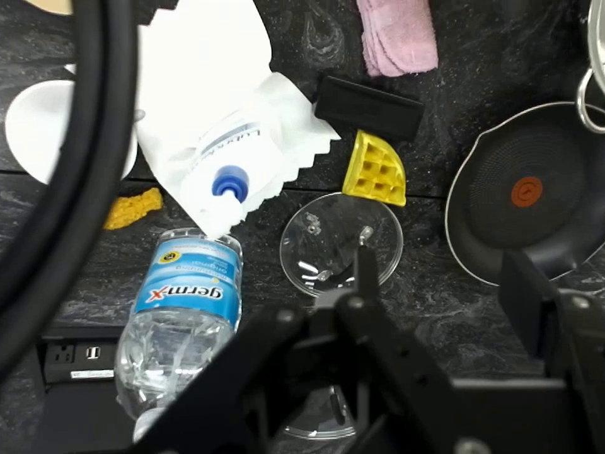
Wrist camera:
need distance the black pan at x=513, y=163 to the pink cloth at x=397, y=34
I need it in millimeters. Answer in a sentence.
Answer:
Measured in 3D, the distance from the black pan at x=513, y=163 to the pink cloth at x=397, y=34 is 242 mm.
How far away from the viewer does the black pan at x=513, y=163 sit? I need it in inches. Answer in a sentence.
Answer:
From the lens, the black pan at x=513, y=163 is about 24.6 in away.
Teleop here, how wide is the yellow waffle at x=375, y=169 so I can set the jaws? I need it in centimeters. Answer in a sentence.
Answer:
Measured across, the yellow waffle at x=375, y=169 comes to 7.1 cm.
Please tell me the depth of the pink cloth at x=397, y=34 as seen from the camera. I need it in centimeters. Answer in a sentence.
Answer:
The pink cloth at x=397, y=34 appears at a camera distance of 50.0 cm.
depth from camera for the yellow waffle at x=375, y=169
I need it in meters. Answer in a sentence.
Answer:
In camera coordinates, the yellow waffle at x=375, y=169 has a depth of 0.561 m.
